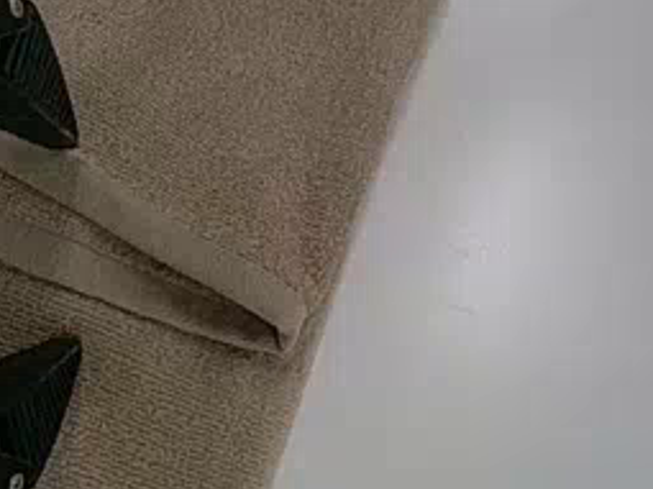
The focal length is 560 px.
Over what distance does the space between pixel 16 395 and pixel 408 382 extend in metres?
0.16

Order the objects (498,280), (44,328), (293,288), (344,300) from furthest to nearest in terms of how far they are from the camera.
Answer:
(498,280) → (344,300) → (293,288) → (44,328)

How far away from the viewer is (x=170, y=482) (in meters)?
0.19

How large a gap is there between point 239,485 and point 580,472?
0.592 feet

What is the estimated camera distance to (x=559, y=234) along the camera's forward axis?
1.035 feet

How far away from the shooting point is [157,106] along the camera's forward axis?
21.0 centimetres

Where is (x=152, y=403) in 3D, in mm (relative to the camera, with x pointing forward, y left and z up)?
(191, 61, -56)

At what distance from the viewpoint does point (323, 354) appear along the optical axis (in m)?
0.23

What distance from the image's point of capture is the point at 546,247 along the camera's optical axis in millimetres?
309

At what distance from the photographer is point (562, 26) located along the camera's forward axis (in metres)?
0.36

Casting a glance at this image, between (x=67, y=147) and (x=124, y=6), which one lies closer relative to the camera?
(x=67, y=147)

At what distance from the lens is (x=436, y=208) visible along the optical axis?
0.28 metres

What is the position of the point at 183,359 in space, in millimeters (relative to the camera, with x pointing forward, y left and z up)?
(198, 52, -42)

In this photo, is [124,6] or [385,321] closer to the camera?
[124,6]

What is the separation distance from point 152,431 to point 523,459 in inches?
6.98

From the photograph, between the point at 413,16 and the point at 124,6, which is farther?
the point at 413,16

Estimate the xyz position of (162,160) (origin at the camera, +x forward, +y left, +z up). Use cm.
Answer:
(20.5, 6.2, 3.2)

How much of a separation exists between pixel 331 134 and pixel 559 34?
202 millimetres

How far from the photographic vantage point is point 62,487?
174 millimetres

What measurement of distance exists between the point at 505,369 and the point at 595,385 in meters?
0.06

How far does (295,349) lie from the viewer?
0.709 feet

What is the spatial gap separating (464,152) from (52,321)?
21.4cm

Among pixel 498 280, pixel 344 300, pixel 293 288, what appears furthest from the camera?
pixel 498 280
